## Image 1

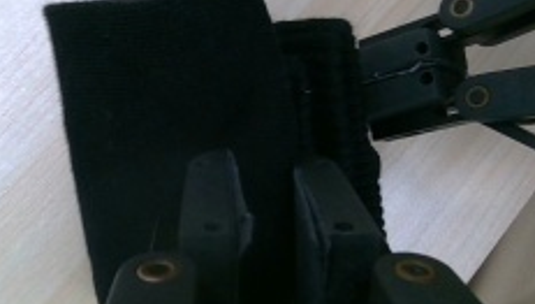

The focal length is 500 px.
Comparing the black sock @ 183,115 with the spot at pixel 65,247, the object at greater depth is the spot at pixel 65,247.
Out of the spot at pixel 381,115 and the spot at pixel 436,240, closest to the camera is the spot at pixel 381,115.
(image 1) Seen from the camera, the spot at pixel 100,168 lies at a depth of 9 centimetres.
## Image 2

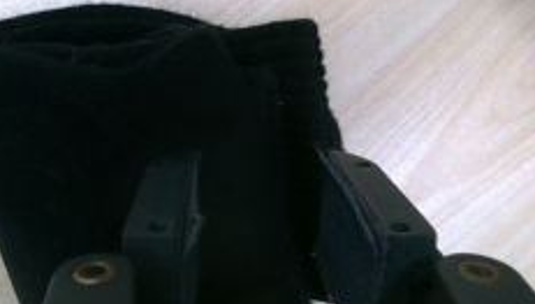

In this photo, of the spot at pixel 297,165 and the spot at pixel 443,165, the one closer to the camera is the spot at pixel 297,165.
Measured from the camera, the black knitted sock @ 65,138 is 9 centimetres away.
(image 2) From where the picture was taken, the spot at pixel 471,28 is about 16 centimetres away.
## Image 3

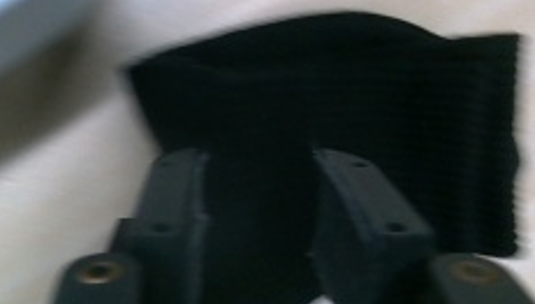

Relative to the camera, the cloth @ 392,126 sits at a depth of 17 centimetres.
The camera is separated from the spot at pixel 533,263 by 21 centimetres.
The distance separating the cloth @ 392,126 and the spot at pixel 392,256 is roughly 10 centimetres.
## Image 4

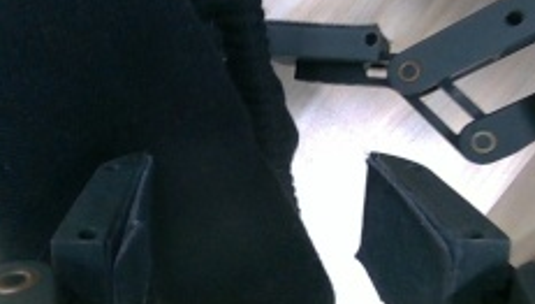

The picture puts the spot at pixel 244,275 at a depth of 10 centimetres.
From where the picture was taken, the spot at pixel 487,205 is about 20 centimetres away.
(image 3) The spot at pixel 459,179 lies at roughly 16 centimetres from the camera.
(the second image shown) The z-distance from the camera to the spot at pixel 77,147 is 9 centimetres.
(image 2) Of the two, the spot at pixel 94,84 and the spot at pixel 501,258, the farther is the spot at pixel 501,258.
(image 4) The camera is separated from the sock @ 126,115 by 9 centimetres.
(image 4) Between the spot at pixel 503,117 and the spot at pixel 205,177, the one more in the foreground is the spot at pixel 205,177.
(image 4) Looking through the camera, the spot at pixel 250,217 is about 9 centimetres away.
